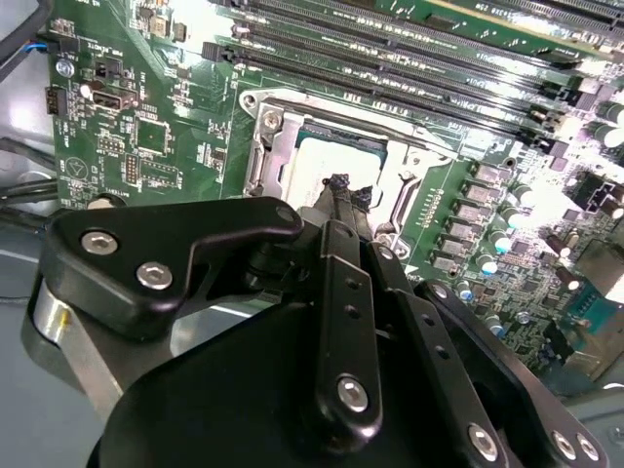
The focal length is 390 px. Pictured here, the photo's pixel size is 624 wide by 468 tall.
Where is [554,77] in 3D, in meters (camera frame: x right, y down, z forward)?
(0.102, -0.065, 0.160)

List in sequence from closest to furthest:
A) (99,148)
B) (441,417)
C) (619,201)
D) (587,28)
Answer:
1. (441,417)
2. (587,28)
3. (619,201)
4. (99,148)

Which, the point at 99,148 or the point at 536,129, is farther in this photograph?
the point at 99,148

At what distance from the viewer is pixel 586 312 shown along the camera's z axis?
0.21 metres

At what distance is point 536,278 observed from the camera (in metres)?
0.21

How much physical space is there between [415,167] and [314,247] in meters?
0.09

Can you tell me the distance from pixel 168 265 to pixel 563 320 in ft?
0.75

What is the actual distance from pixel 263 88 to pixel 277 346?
13.4 cm

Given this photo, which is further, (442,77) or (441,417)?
(442,77)

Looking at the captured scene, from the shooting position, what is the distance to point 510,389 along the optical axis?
0.297ft

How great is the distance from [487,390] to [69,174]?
0.22 m

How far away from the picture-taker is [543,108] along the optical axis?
0.540 feet

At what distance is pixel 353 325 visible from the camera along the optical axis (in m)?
0.08

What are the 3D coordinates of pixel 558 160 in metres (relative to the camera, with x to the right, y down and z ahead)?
(0.115, -0.033, 0.178)

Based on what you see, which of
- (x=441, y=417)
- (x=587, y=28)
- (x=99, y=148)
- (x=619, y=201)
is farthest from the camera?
(x=99, y=148)

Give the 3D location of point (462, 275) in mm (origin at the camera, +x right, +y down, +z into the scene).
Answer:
(84, 24, 213)

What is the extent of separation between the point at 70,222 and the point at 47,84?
17.1 cm

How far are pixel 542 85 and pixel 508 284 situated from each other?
0.344ft

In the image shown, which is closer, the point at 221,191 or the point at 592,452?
the point at 592,452

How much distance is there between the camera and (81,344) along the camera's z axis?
0.226 feet

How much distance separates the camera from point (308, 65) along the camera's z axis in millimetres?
167

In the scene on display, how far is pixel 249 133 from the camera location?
0.19 m

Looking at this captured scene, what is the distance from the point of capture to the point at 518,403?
0.09 metres
